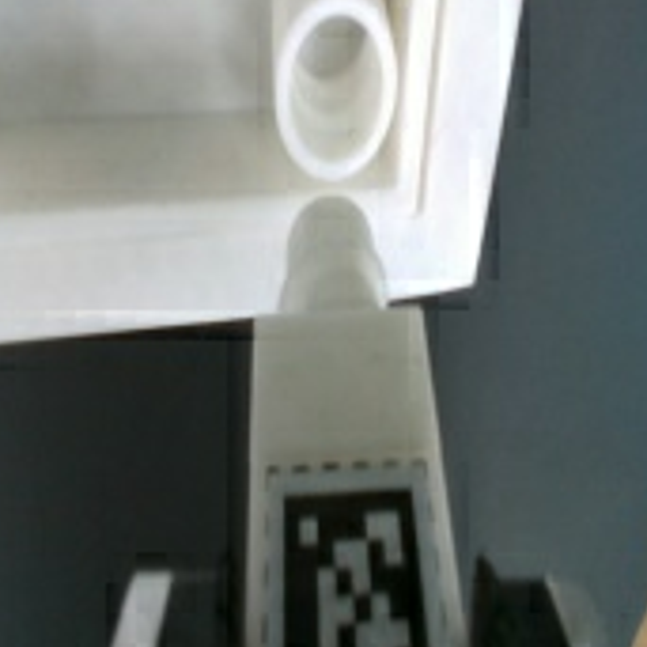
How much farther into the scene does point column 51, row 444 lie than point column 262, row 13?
6.4 cm.
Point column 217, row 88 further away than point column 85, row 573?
No.
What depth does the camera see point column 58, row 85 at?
17.9 cm.
